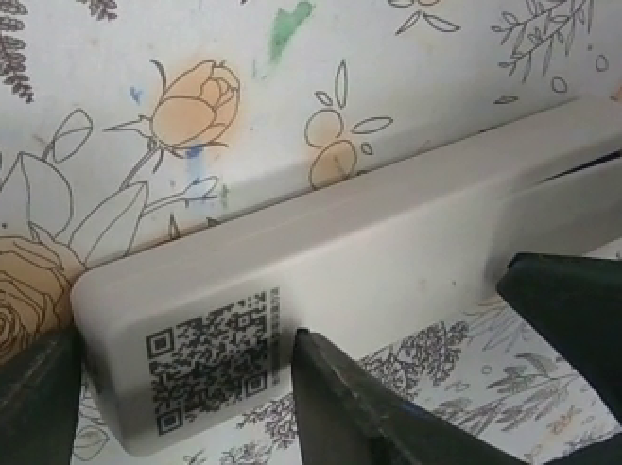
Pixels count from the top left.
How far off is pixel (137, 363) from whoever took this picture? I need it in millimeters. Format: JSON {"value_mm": 132}
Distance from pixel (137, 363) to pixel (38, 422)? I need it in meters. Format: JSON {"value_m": 0.030}
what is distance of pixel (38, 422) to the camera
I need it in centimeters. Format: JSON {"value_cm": 10.3}
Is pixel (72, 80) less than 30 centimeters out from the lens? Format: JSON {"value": true}
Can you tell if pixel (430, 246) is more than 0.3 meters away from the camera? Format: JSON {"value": false}
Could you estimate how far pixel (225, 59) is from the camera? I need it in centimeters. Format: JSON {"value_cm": 13.8}
